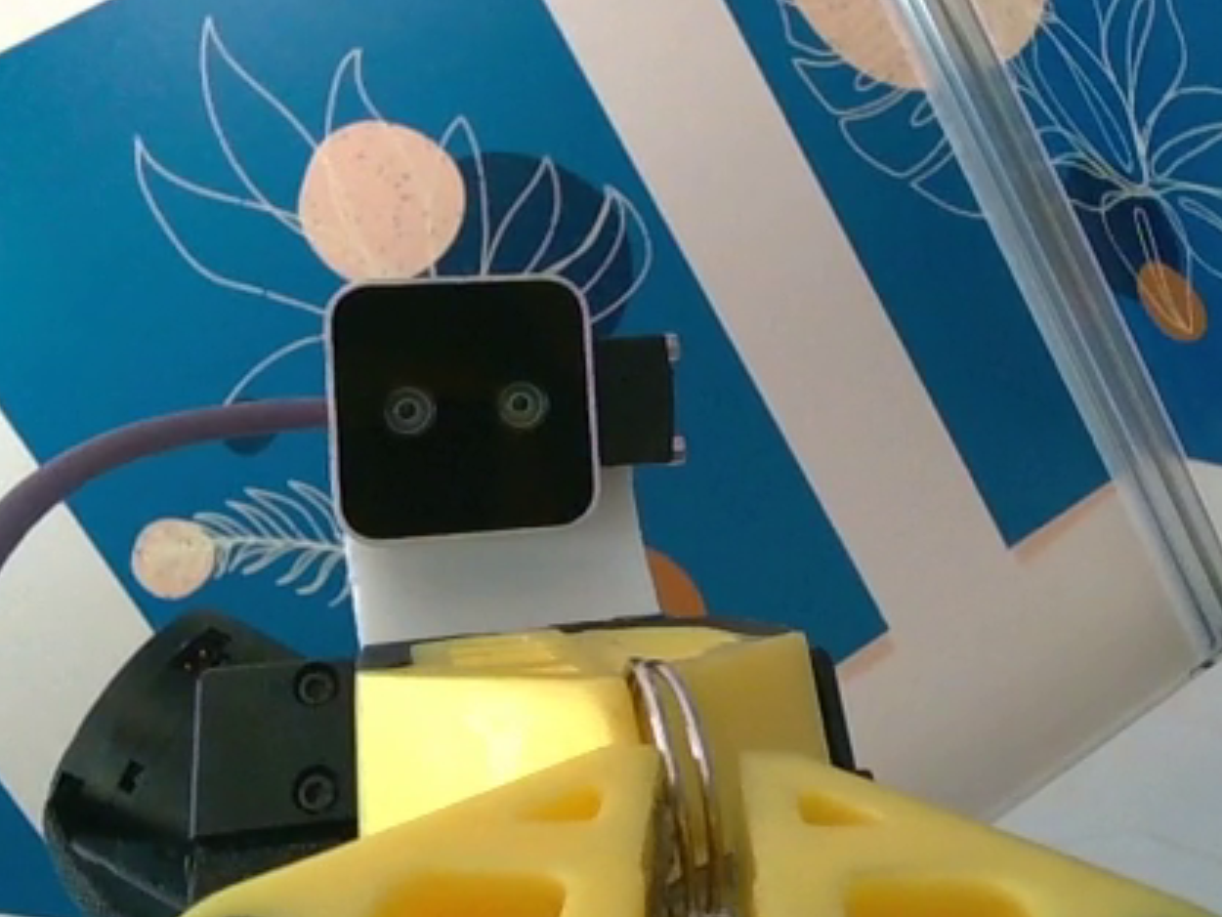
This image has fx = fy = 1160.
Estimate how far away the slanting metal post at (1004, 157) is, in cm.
77.8
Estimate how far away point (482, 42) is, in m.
0.734
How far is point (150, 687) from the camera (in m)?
0.237
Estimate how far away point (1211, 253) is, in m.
0.692
